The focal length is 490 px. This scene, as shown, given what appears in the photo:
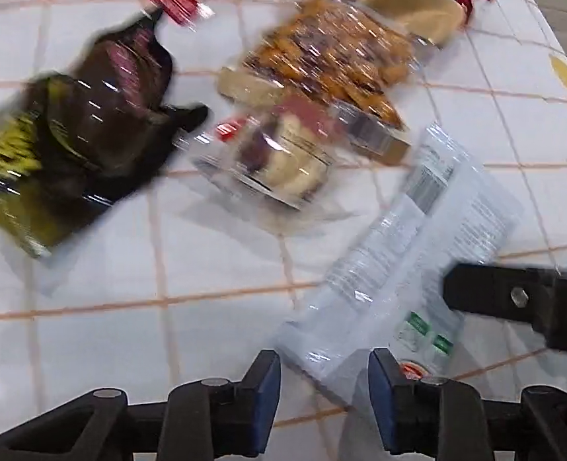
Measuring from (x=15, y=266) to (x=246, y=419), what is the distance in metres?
0.11

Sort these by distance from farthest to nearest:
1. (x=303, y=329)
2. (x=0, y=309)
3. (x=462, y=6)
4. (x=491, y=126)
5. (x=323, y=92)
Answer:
(x=491, y=126) > (x=462, y=6) > (x=323, y=92) > (x=303, y=329) > (x=0, y=309)

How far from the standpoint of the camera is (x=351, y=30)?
0.21 m

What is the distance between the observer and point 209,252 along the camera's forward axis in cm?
18.0

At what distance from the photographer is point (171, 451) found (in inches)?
2.95

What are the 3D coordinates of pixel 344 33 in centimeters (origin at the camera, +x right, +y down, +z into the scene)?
(2.7, -9.0, 21.3)

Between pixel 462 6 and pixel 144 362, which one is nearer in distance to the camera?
pixel 144 362

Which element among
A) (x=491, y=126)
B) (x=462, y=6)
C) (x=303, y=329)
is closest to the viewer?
(x=303, y=329)

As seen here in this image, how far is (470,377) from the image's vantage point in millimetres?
192

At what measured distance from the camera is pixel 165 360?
16.1 centimetres

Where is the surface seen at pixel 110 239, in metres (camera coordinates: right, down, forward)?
(-0.063, 0.003, 0.171)

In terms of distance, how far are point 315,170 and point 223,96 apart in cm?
5.8

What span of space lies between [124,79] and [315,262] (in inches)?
3.87

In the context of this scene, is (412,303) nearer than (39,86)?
No

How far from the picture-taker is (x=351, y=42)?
0.694 feet

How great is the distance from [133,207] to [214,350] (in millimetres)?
60

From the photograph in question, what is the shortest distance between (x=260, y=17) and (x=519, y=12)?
0.21 m

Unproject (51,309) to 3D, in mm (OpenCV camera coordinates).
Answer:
(-80, 26, 156)

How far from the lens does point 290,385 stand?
0.561 ft

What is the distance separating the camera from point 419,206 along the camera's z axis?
21.5 centimetres

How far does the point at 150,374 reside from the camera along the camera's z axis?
15.8cm

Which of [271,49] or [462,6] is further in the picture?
[462,6]
